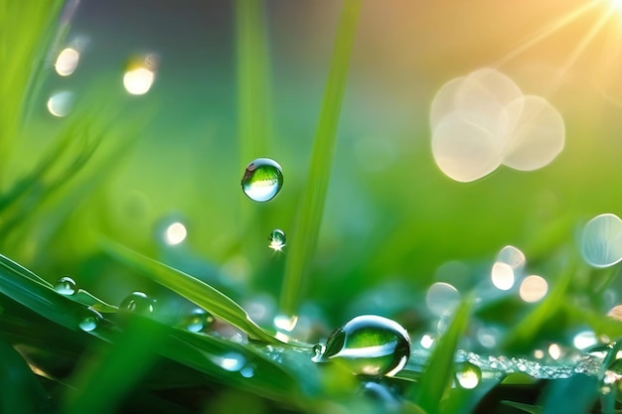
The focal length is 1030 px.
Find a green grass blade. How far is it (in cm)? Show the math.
Position in the image: (191, 290)
Endpoints: (105, 242), (278, 342)
Size in the image = √((278 − 105)² + (342 − 242)²) = 200 px
Physical size ≈ 1.3 cm
Distance from the camera = focal length × physical size / size in the image = 1030 × 1.3 / 200 = 6.7 cm
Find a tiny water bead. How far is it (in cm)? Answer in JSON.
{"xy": [368, 346], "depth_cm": 6.4}
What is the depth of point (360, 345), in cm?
6.4
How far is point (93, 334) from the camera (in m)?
0.062
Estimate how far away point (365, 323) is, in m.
0.066
